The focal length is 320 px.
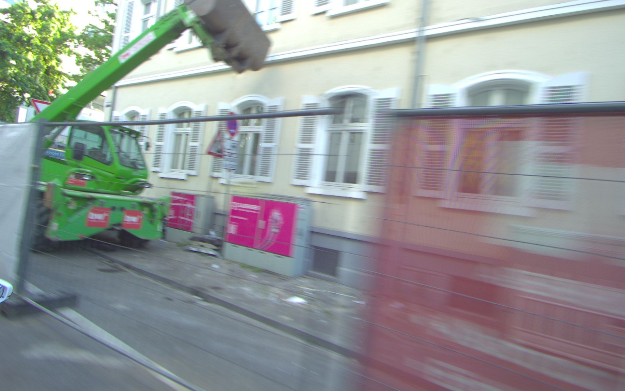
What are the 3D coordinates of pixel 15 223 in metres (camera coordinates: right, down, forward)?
(-3.19, 0.20, 3.43)

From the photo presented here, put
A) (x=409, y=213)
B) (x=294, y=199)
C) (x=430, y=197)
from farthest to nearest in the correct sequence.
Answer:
1. (x=294, y=199)
2. (x=409, y=213)
3. (x=430, y=197)

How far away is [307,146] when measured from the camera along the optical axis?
731 centimetres

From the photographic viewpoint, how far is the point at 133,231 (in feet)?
22.7

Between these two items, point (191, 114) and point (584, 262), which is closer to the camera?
point (584, 262)

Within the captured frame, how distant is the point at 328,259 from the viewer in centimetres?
695

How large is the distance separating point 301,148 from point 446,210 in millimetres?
6147

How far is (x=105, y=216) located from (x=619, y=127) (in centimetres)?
748

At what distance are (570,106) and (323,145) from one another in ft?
20.7

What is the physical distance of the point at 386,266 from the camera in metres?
6.14

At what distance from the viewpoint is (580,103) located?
107 centimetres

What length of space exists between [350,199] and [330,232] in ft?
2.58

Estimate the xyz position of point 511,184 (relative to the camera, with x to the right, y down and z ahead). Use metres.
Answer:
(0.73, -0.07, 1.18)

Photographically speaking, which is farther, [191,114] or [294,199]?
[191,114]

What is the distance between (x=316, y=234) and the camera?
700 centimetres

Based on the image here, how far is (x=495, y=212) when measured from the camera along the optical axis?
1.35m

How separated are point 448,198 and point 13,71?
30.8m

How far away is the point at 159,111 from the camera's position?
34.5ft

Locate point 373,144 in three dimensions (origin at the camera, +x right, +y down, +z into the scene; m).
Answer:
(1.18, -1.15, 6.40)

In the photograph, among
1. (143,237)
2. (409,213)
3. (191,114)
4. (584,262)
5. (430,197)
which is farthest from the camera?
(191,114)

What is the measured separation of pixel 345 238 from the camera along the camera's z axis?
6.60 m

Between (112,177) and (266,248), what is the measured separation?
4.13 meters

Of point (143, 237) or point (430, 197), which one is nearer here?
point (430, 197)
